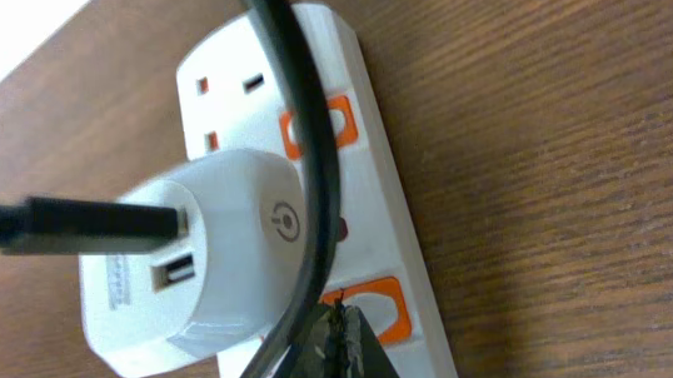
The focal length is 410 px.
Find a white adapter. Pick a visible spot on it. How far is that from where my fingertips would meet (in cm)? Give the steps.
Where the fingertips would meet: at (339, 324), depth ≈ 9.5 cm
White adapter: at (182, 301), depth ≈ 8.5 cm
Forward = object depth − fingertip depth = 8.5 − 9.5 = -1.0 cm
Right of the fingertips ≈ -3.3 cm
Down from the fingertips ≈ -0.8 cm
Straight-line distance = √(forward² + right² + down²) = √((-1.0)² + (-3.3)² + (-0.8)²) = 3.5 cm
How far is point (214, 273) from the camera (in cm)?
8.4
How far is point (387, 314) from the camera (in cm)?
10.6
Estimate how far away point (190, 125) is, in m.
0.148
